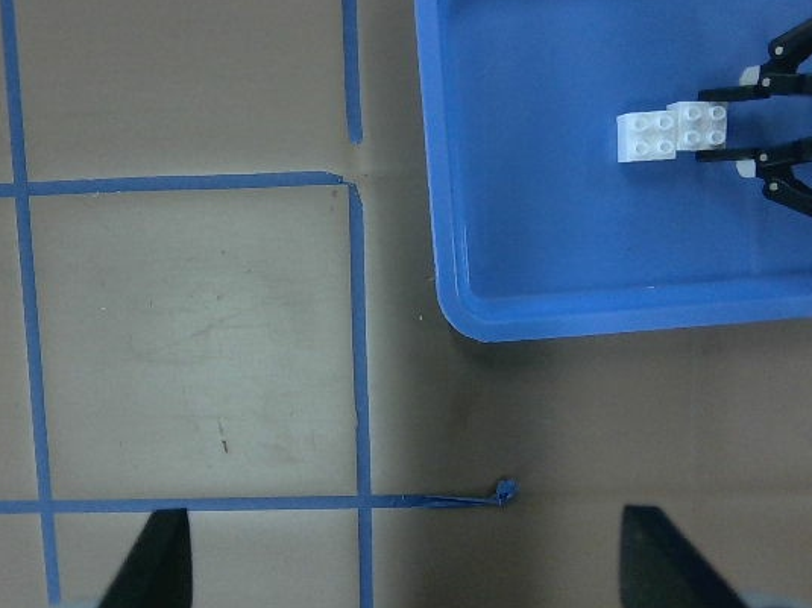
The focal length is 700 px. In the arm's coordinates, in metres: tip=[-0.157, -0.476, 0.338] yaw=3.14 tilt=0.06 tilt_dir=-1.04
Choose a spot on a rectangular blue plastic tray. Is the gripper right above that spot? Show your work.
Rectangular blue plastic tray: at (557, 31)
Going straight down, the gripper lands at: (390, 311)
Gap right in the image ≈ 0.118 m
Gap up in the image ≈ 0.191 m
Image right, in the arm's axes = (cos(yaw), sin(yaw)) = (cos(3.14), sin(3.14)) = (-1.000, 0.002)
Image up, in the arm's axes = (-sin(yaw), cos(yaw)) = (-0.002, -1.000)
Move = gap right × image right + gap up × image up = 0.118 × (-1.000, 0.002) + 0.191 × (-0.002, -1.000) = (-0.118, -0.191) m
Goal = tip + move = (-0.157, -0.476) + (-0.118, -0.191) = (-0.275, -0.667) m
Distance to move = √((-0.118)² + (-0.191)²) = 0.225 m
Lined up (within 0.02 m)? 0.225 ≥ 0.02, so no
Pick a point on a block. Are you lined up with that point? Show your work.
Block: at (645, 134)
Going straight down, the gripper lands at: (390, 311)
Gap right in the image ≈ 0.171 m
Gap up in the image ≈ 0.118 m
Image right, in the arm's axes = (cos(yaw), sin(yaw)) = (cos(3.14), sin(3.14)) = (-1.000, 0.002)
Image up, in the arm's axes = (-sin(yaw), cos(yaw)) = (-0.002, -1.000)
Move = gap right × image right + gap up × image up = 0.171 × (-1.000, 0.002) + 0.118 × (-0.002, -1.000) = (-0.171, -0.118) m
Goal = tip + move = (-0.157, -0.476) + (-0.171, -0.118) = (-0.328, -0.594) m
Distance to move = √((-0.171)² + (-0.118)²) = 0.208 m
Lined up (within 0.02 m)? 0.208 ≥ 0.02, so no
